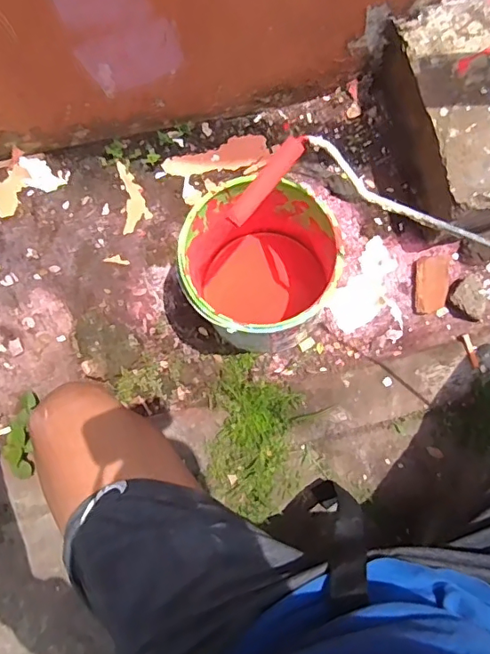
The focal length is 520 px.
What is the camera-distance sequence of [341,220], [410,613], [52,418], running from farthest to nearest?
1. [341,220]
2. [52,418]
3. [410,613]

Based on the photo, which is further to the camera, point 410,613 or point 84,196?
point 84,196

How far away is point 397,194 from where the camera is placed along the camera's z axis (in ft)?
2.549

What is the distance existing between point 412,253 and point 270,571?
49.6cm

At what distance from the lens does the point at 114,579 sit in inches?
17.89

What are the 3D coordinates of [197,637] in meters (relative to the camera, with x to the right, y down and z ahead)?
(-0.036, 0.242, 0.410)

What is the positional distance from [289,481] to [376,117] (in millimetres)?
557

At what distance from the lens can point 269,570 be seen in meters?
0.482

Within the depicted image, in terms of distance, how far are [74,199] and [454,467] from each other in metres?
0.682

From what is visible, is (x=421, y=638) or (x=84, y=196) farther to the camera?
(x=84, y=196)

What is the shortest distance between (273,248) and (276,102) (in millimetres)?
241

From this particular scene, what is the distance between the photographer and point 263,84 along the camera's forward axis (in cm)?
77.2

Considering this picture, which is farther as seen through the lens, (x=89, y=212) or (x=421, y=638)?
(x=89, y=212)

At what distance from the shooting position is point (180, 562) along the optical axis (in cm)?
45.9

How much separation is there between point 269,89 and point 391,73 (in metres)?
0.180

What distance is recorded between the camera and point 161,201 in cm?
80.8

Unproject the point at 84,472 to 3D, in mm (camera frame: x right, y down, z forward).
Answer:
(-152, 139, 504)

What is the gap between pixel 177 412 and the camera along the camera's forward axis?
736mm

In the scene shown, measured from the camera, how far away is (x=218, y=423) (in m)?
0.720

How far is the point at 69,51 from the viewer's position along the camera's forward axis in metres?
0.641

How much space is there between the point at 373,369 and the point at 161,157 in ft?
1.500

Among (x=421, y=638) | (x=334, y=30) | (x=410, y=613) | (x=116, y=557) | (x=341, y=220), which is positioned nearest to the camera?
(x=421, y=638)

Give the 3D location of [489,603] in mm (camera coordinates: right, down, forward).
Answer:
(206, 233, 431)
